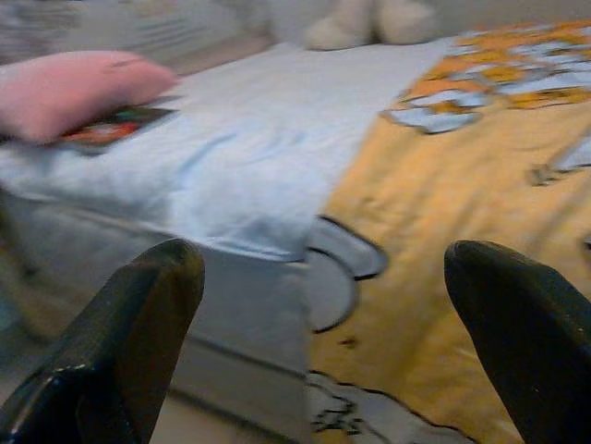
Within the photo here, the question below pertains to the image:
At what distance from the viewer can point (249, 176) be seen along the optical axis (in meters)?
0.568

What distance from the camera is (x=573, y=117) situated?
534mm

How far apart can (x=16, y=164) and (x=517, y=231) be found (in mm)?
882

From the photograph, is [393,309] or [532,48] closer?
[393,309]

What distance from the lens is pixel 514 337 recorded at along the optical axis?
0.075 m

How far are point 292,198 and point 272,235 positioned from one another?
58mm

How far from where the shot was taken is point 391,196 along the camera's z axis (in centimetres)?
45.9

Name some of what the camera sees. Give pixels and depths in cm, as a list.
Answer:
- white bed sheet [248,156]: 61.3 cm
- book [114,125]: 79.9 cm

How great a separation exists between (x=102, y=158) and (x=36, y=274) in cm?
42.7

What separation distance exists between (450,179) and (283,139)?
30.4 centimetres

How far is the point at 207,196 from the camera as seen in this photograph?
0.562 meters

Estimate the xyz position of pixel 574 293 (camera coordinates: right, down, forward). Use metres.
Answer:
(0.052, 0.014, 0.069)

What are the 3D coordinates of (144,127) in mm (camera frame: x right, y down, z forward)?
(-312, -186, 778)

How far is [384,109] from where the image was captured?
0.706 meters

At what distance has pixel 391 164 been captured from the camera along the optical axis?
49.7cm

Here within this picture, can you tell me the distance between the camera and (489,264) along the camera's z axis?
0.272 feet

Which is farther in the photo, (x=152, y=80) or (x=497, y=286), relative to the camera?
(x=152, y=80)

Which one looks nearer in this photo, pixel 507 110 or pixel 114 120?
pixel 507 110
